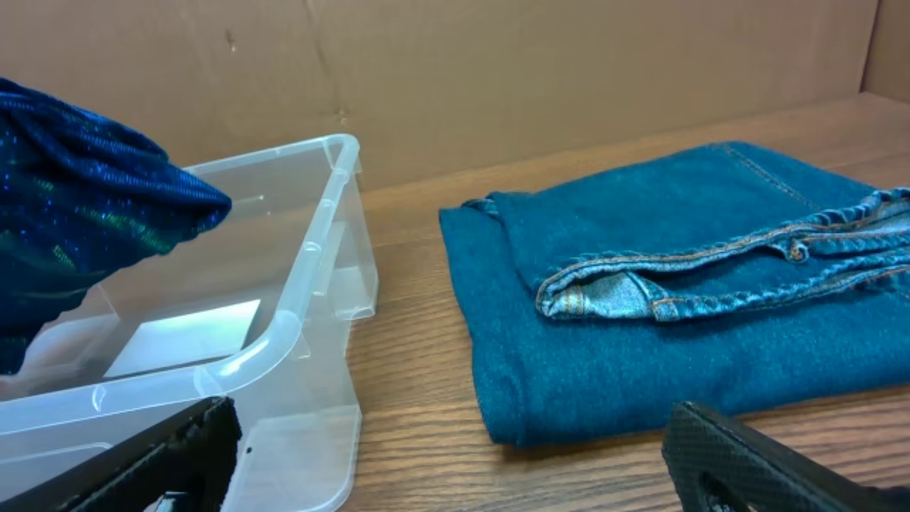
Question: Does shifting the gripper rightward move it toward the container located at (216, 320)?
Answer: nope

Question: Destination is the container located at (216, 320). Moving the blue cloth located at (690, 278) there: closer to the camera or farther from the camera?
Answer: farther

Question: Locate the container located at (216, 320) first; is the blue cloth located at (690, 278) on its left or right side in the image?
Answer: right

